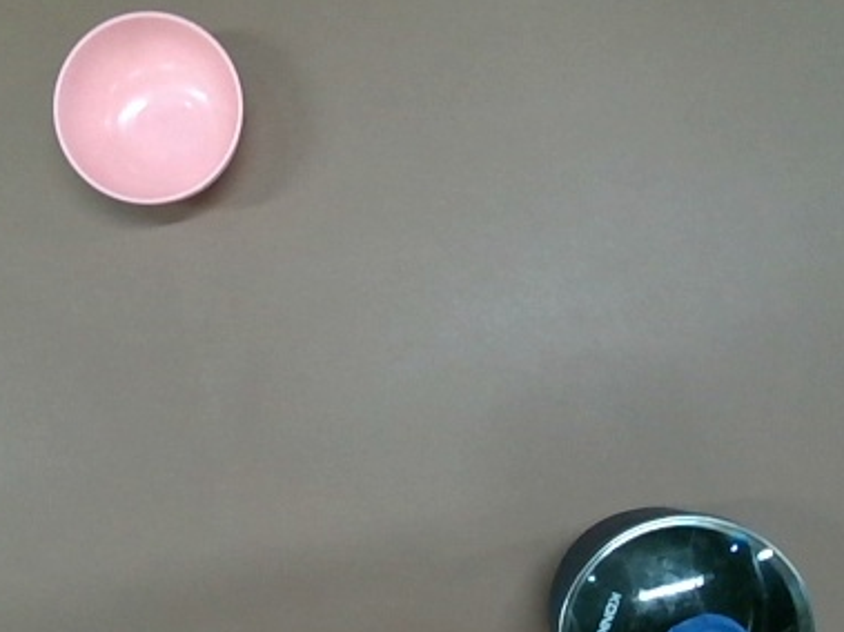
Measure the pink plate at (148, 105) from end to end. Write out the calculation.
Real span ≈ 13.9 cm
Endpoints: (148, 12), (148, 203)
Apparent span = 203 − 12 = 191 px
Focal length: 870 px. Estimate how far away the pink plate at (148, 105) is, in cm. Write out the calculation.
Depth = focal length × real span / apparent span = 870 × 13.9 / 191 = 63.3 cm
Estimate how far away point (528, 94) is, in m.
0.650
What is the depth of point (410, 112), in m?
0.656
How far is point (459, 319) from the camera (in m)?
0.661
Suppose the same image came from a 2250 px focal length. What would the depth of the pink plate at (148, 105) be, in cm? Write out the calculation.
Depth = focal length × real span / apparent span = 2250 × 13.9 / 191 = 163.7 cm
